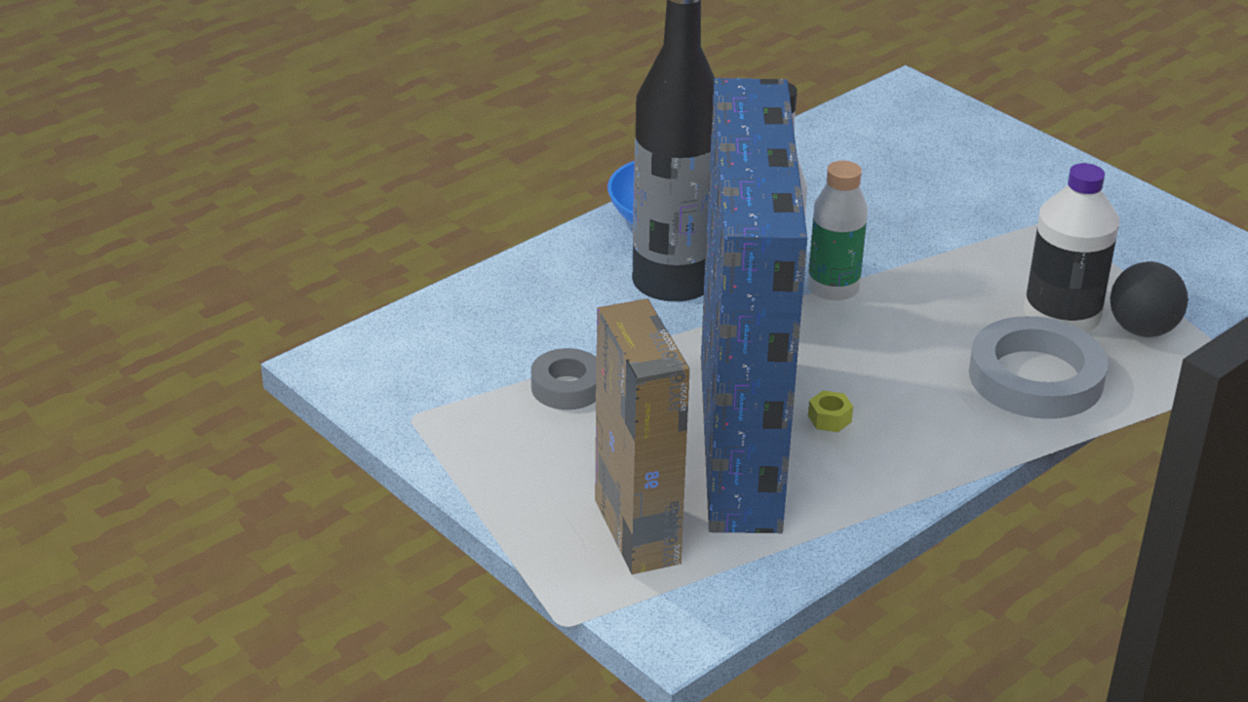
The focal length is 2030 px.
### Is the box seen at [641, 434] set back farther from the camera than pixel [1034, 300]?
No.

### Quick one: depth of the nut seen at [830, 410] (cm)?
Approximately 167 cm.

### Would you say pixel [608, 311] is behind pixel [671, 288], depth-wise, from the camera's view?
No.

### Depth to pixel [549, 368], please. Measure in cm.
Approximately 171 cm.

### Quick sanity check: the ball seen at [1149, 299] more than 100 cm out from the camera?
Yes.

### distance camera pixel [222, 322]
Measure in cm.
Approximately 321 cm.

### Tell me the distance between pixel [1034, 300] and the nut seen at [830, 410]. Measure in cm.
Approximately 25 cm.

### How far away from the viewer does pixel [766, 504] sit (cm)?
Approximately 155 cm.

